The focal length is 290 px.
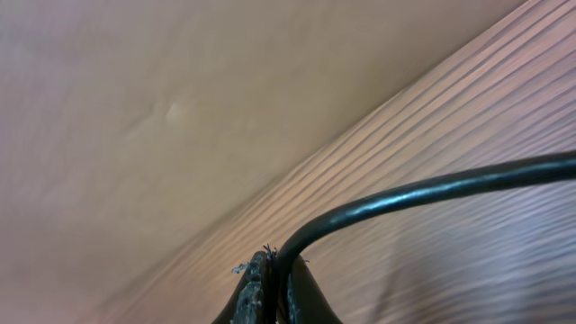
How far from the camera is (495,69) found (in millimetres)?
173

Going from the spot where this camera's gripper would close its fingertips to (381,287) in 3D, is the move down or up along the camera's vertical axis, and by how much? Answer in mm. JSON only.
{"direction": "down", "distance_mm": 40}

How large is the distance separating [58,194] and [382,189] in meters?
0.254

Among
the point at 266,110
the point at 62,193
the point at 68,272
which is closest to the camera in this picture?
the point at 266,110

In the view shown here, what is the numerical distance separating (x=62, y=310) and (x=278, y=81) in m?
0.461

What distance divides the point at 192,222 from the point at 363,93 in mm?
208

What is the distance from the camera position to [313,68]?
0.191m

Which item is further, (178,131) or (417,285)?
(178,131)

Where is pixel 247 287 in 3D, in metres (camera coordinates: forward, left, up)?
(0.068, 0.009, -0.030)

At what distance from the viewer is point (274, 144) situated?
23.5 centimetres

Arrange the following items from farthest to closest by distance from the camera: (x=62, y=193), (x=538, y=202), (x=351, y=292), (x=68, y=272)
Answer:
(x=68, y=272) → (x=62, y=193) → (x=351, y=292) → (x=538, y=202)

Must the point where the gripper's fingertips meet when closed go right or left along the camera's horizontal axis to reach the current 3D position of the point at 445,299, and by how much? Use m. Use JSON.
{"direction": "right", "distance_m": 0.082}

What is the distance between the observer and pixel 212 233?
1.000ft

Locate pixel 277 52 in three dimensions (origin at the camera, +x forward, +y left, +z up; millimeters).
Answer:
(178, 5, 66)

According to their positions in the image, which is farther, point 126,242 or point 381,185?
point 126,242

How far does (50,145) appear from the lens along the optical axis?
200 millimetres

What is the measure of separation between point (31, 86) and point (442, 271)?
0.823 ft

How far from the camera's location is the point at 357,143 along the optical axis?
0.727 feet

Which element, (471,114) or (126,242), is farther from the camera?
(126,242)

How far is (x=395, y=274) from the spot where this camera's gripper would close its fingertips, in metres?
0.102

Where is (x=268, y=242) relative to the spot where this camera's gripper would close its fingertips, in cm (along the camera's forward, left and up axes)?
(15.1, 1.4, -3.4)

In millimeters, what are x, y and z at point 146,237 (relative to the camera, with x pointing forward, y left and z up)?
(305, 146, -80)

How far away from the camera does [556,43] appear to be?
15.7cm

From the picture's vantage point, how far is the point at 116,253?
0.320 meters

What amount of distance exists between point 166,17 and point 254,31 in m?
0.047

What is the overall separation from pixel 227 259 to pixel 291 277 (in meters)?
0.216

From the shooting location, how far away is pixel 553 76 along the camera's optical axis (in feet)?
0.499
